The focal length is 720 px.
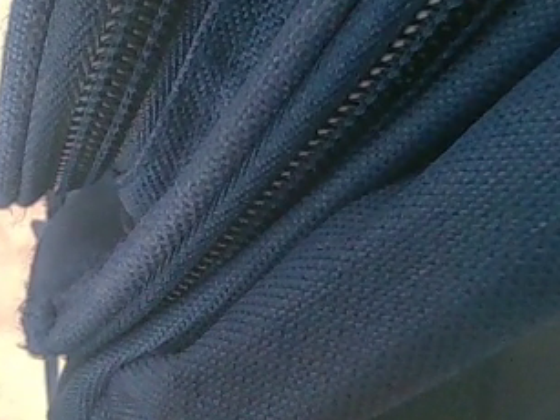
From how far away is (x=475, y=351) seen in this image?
0.070 meters

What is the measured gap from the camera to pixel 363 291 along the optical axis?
0.069 meters

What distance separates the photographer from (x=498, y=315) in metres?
0.066

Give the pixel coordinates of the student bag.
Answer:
(451, 152)

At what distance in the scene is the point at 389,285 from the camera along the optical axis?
0.224 ft

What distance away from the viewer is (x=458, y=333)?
0.068m
